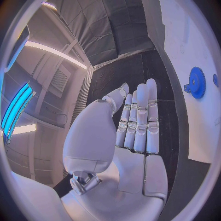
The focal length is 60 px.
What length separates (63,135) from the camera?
1.223m

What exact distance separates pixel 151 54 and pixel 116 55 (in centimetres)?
66.5

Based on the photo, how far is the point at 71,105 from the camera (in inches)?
56.11

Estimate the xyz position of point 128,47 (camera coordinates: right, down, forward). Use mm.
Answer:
(313, -928, 908)

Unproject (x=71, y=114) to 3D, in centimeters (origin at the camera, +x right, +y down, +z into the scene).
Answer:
(-94.1, 6.3, 131.4)

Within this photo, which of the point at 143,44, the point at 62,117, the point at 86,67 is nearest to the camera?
the point at 143,44

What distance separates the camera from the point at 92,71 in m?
1.479

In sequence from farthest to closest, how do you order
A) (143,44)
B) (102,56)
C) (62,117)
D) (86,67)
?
(86,67)
(62,117)
(102,56)
(143,44)

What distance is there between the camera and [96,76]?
4.254 feet

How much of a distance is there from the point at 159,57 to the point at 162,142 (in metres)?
0.991

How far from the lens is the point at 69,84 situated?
1806mm

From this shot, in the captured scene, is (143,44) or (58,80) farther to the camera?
(58,80)

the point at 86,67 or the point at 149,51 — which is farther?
the point at 86,67

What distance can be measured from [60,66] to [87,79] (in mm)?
1144

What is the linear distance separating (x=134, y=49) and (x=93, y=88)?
984 millimetres

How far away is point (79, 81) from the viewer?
5.594 feet

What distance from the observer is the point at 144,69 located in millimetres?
768

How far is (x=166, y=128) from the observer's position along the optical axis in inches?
19.05

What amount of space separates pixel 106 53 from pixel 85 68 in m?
0.979

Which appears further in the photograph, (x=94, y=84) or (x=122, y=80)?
(x=94, y=84)

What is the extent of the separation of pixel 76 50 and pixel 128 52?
2.324 m

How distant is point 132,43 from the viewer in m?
0.825

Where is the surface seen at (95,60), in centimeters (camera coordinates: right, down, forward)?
(-37.4, -92.3, 125.6)
